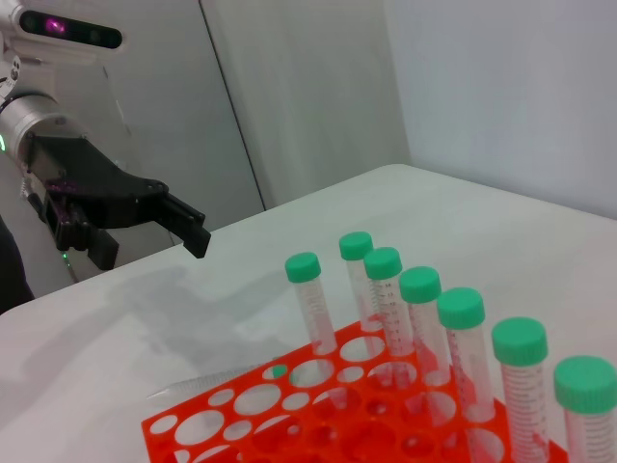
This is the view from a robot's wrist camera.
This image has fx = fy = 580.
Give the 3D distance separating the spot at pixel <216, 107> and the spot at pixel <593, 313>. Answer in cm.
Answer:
180.4 centimetres
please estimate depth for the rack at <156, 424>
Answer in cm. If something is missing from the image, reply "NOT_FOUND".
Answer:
38.3 centimetres
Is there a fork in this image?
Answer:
no
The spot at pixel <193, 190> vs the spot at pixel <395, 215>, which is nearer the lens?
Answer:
the spot at pixel <395, 215>
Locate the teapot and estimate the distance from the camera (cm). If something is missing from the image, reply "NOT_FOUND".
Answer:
NOT_FOUND
